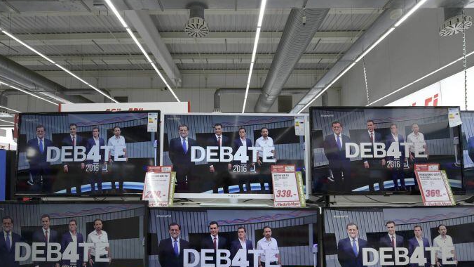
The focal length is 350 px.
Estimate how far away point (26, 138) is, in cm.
183.4
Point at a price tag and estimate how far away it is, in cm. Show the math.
Pixel: (287, 186)
Edges: (280, 165), (293, 206)
Size in pixels = sqrt((293 - 280)^2 + (206 - 165)^2) = 43 px
True size: about 22.1 cm
Distance from the camera = focal length * true size / size in pixels = 350 * 22.1 / 43 = 179.9 cm
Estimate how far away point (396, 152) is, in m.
1.793
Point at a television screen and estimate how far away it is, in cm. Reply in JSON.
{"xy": [408, 255], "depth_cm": 167.4}
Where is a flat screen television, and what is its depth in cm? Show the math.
Pixel: (234, 256)
Edges: (147, 263), (317, 246)
Size in pixels = sqrt((317 - 147)^2 + (263 - 246)^2) = 171 px
True size: about 82.7 cm
Distance from the camera = focal length * true size / size in pixels = 350 * 82.7 / 171 = 169.3 cm
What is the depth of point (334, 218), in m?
1.671
